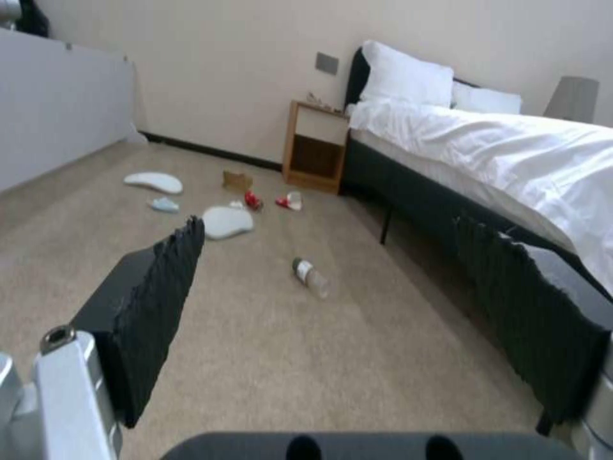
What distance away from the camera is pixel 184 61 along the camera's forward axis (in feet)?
7.465

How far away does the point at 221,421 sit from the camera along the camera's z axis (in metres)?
0.599

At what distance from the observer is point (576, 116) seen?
2557mm

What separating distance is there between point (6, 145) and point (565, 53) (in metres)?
3.933

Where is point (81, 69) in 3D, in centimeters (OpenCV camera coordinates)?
(-111.6, -59.7, 151.8)

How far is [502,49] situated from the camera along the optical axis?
2.681m

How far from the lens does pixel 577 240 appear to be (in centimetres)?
69.1

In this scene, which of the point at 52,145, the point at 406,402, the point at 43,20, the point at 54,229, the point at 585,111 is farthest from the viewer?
the point at 585,111

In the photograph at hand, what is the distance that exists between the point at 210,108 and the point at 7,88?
54.69 inches

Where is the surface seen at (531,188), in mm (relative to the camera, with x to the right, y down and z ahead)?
(599, -84, 824)

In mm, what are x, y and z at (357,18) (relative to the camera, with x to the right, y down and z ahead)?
(396, -1248, 2427)

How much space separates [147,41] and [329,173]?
4.922 ft

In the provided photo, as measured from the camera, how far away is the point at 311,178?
2.341 m

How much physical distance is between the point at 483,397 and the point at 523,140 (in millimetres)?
566

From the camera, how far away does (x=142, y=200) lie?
139.1cm

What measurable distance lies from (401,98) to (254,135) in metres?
1.157

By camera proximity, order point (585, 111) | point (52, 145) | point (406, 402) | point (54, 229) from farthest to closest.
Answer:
point (585, 111) > point (52, 145) > point (54, 229) > point (406, 402)

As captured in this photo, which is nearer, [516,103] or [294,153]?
[294,153]

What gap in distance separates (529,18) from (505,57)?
11.11 inches

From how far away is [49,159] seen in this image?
1333 millimetres

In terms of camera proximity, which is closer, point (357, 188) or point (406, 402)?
point (406, 402)

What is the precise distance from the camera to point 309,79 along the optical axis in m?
2.481

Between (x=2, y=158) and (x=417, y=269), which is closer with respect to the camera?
(x=2, y=158)
